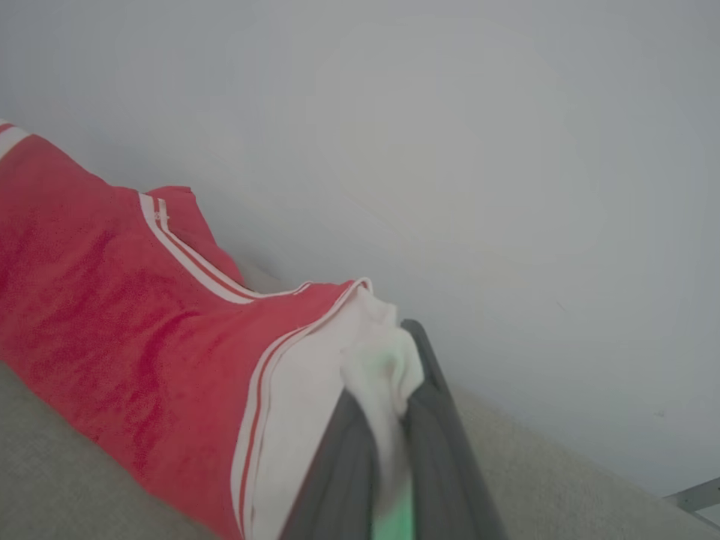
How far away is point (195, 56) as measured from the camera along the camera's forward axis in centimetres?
32.9

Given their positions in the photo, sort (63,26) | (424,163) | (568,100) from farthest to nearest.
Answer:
(63,26) > (424,163) > (568,100)

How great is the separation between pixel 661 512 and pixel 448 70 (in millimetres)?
365

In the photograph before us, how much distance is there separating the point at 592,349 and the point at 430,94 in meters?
0.271

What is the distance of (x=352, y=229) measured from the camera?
0.369m

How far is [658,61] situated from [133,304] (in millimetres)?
342

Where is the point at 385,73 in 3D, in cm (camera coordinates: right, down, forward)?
(1.9, -14.3, 26.7)

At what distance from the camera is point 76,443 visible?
8.75 inches

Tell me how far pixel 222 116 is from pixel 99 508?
31.3 cm

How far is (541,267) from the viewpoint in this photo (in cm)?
30.5

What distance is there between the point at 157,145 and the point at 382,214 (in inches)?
10.61

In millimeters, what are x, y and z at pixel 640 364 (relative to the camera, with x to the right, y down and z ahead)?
(256, 86, 318)

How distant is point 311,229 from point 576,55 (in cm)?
27.1

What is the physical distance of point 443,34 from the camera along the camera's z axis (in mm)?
236

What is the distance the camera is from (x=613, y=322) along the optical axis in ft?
1.006

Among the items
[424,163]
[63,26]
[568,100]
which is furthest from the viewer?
[63,26]

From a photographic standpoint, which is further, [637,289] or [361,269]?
[361,269]

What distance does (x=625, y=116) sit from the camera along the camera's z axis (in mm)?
218

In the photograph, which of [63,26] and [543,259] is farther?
[63,26]

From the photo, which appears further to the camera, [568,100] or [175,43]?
[175,43]

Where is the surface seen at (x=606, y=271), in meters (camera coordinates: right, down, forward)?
(0.197, 0.002, 0.282)

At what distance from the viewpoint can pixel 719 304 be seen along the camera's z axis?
25.8 centimetres

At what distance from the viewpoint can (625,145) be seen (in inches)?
8.92
